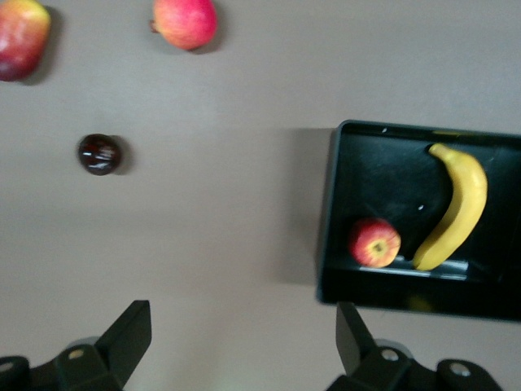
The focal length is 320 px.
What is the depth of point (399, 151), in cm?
46.9
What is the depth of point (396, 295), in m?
0.432
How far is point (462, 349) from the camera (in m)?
0.539
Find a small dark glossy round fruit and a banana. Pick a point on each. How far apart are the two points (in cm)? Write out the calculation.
Small dark glossy round fruit: pixel (98, 150), depth ≈ 44.4 cm
Banana: pixel (466, 171), depth ≈ 43.8 cm
Difference in the image plane ≈ 51.7 cm
Depth difference = 44.4 − 43.8 = 0.6 cm
Distance = √(difference in the image plane² + depth difference²) = √(51.7² + 0.6²) = 51.7 cm
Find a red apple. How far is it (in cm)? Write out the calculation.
Location: (373, 240)
Edge pixels: (369, 266), (378, 219)
Span in pixels = √((378 − 369)² + (266 − 219)²) = 48 px
Actual span ≈ 6.9 cm
Distance = focal length × actual span ÷ span in pixels = 320 × 6.9 ÷ 48 = 46.0 cm
